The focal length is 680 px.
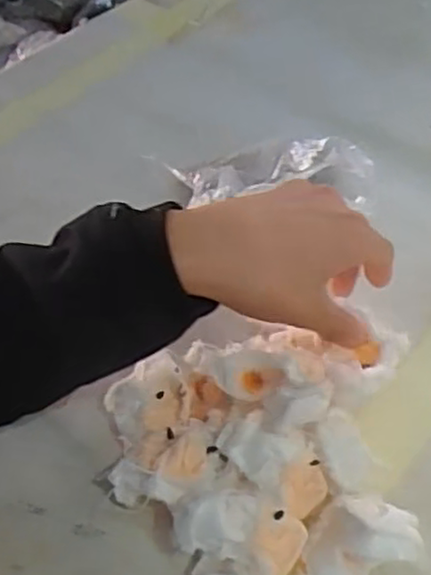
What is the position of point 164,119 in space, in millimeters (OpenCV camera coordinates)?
(-48, -160, 643)

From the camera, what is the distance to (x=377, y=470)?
0.41m

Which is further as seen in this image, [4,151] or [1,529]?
[4,151]

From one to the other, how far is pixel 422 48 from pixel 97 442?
0.49 metres

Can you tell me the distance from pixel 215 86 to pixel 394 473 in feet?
1.31

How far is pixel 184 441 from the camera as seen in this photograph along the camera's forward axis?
15.53 inches

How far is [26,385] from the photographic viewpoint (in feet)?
1.31

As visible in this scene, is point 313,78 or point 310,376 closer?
point 310,376

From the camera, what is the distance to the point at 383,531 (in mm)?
351

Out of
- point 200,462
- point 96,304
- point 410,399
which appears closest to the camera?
point 96,304

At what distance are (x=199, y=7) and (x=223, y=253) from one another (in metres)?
0.49

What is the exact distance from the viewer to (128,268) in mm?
350

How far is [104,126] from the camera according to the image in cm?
64.9

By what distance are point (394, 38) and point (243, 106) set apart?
19.1 cm

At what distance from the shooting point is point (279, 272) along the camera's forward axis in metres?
0.35

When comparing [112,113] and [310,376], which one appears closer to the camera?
[310,376]

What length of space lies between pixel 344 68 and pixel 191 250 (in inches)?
15.73

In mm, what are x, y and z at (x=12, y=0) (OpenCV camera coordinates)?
(-281, -400, 938)

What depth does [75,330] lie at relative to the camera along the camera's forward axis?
371 mm

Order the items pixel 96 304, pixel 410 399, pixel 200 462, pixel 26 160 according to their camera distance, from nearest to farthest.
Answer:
pixel 96 304
pixel 200 462
pixel 410 399
pixel 26 160

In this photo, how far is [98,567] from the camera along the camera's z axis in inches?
15.61

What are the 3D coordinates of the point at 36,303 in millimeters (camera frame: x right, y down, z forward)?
(-94, 8, 366)

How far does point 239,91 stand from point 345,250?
336mm
